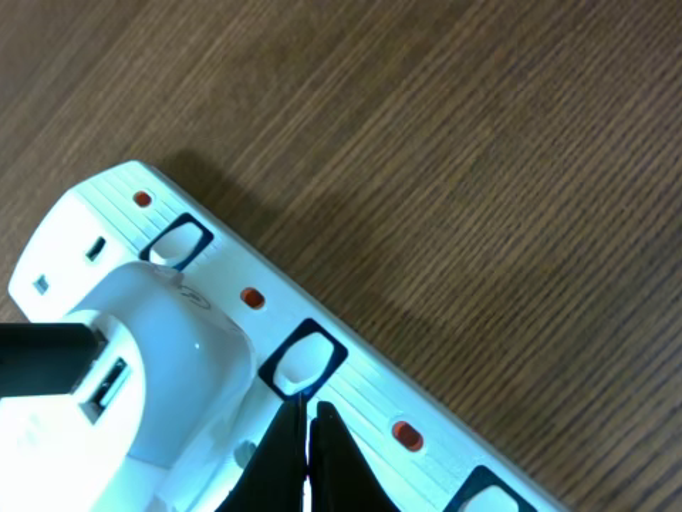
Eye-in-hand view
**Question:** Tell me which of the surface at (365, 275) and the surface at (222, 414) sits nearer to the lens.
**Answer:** The surface at (222, 414)

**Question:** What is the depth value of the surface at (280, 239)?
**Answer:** Around 15.2 cm

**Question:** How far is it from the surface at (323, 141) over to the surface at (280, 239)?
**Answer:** Around 3.6 cm

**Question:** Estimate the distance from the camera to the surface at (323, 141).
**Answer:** Around 15.4 cm

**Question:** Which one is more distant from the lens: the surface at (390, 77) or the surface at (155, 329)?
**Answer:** The surface at (390, 77)

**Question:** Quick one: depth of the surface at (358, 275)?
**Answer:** Around 14.2 cm

